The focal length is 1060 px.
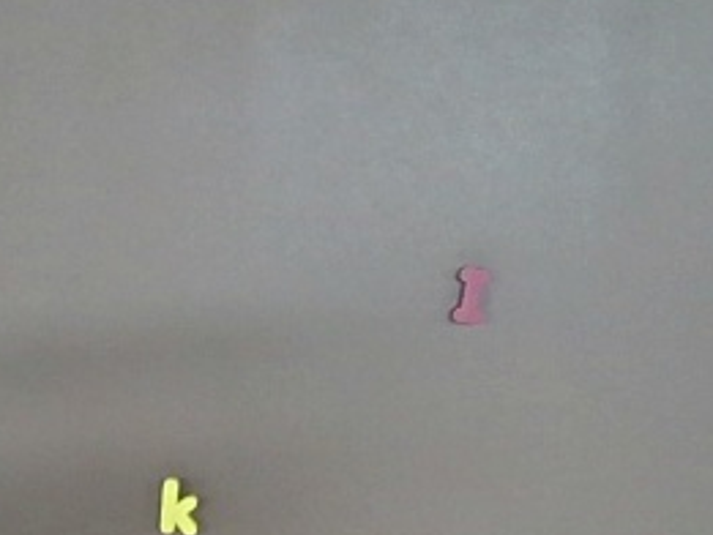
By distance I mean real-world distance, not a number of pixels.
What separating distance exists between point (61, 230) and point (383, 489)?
24.3 centimetres

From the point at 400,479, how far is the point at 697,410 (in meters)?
0.177

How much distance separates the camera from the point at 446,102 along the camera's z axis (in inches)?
24.19

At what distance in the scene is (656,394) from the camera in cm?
63.1

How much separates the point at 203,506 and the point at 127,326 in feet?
0.383

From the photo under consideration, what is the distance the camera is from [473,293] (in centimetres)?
61.9

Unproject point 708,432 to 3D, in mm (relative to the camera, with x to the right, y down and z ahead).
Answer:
(204, 97, 634)

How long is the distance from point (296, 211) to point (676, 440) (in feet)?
0.849

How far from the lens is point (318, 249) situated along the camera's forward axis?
0.614 metres

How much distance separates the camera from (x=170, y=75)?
0.604 meters

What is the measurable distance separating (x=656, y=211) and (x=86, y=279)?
1.083 ft

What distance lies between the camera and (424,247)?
2.027 ft

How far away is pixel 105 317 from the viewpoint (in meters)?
0.608

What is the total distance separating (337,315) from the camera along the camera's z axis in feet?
2.024

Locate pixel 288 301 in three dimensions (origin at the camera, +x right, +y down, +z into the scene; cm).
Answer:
(-4.0, 2.0, 61.5)

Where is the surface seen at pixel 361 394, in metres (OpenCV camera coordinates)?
(0.002, 0.075, 0.620)

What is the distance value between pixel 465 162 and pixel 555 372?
0.435 feet

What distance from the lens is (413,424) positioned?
24.54 inches
